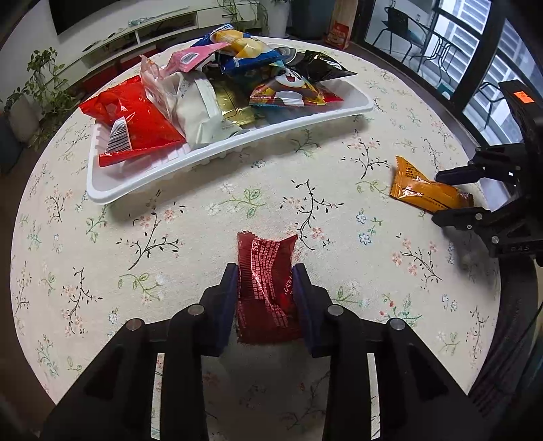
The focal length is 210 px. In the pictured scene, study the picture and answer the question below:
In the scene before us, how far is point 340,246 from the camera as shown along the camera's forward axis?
140 millimetres

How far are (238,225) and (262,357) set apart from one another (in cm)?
9.0

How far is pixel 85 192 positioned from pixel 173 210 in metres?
0.112

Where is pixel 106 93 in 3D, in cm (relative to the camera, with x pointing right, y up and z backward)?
(-15.3, 12.2, -13.1)

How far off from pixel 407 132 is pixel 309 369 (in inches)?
10.50

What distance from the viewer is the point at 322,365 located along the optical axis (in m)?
0.106

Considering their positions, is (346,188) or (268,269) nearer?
(268,269)

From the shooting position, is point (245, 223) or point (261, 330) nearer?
point (261, 330)

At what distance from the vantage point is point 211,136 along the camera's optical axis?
0.144 m

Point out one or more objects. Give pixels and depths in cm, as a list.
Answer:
- tablecloth [204,216]: 14.7 cm
- red packet [266,288]: 11.1 cm

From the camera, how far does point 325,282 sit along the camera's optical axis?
5.10 inches

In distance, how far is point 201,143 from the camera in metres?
0.144

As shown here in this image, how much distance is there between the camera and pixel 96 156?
132mm

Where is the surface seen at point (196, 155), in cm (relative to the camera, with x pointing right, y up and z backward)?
(-4.5, 4.3, -13.0)

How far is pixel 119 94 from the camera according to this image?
0.133 metres

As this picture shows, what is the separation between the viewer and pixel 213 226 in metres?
0.145

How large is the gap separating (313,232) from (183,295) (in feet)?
0.326
